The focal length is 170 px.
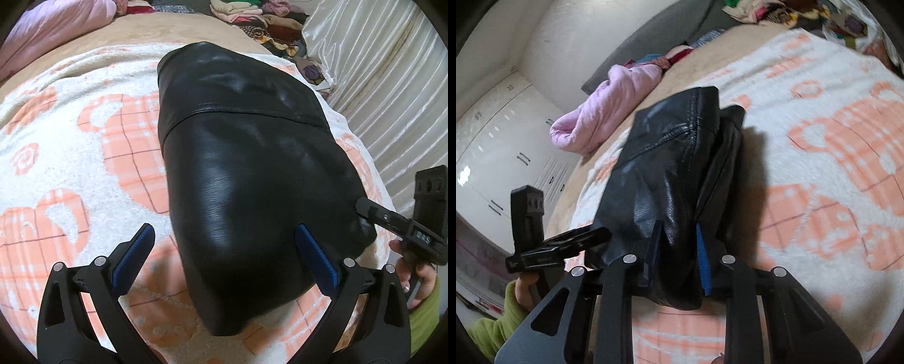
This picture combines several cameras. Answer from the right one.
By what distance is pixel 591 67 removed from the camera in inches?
68.46

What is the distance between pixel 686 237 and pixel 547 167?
2610mm

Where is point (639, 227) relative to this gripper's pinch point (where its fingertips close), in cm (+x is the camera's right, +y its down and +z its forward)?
(-3.7, 0.3, 2.3)

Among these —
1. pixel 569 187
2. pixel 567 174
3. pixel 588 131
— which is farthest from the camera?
pixel 567 174

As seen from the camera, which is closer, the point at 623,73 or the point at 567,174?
the point at 623,73

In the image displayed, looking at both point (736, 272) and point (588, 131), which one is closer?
point (736, 272)

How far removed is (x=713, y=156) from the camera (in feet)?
0.52

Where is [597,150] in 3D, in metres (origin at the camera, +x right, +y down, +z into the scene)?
(-0.572, -0.237, 1.090)

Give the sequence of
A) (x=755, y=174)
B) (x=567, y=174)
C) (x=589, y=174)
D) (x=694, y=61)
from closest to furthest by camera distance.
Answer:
(x=755, y=174), (x=589, y=174), (x=694, y=61), (x=567, y=174)

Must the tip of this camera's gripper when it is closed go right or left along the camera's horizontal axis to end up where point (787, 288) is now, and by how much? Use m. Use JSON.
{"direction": "right", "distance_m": 0.047}

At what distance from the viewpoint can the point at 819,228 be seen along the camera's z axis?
0.356 ft

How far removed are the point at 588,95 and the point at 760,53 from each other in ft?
7.67

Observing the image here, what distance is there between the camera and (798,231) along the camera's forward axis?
0.12 metres

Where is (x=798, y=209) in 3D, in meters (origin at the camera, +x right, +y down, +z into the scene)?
(0.112, 0.023, 0.133)

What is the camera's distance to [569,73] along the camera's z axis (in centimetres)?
177.2

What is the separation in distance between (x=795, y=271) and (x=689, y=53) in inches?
64.69

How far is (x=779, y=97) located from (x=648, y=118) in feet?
0.73

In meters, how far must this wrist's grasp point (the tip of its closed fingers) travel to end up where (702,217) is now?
0.02

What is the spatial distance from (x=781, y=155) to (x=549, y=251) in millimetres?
286

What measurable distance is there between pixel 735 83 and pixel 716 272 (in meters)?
0.41

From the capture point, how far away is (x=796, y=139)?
0.567ft

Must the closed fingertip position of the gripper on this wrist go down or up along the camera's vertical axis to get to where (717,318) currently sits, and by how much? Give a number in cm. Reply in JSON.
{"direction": "down", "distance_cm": 9.2}

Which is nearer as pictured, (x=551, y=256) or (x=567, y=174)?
(x=551, y=256)

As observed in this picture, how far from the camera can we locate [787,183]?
15.6 centimetres

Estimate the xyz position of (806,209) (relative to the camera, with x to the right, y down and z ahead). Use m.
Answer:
(0.117, 0.024, 0.126)

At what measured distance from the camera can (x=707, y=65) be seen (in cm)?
64.4

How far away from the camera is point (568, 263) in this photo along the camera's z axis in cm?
39.8
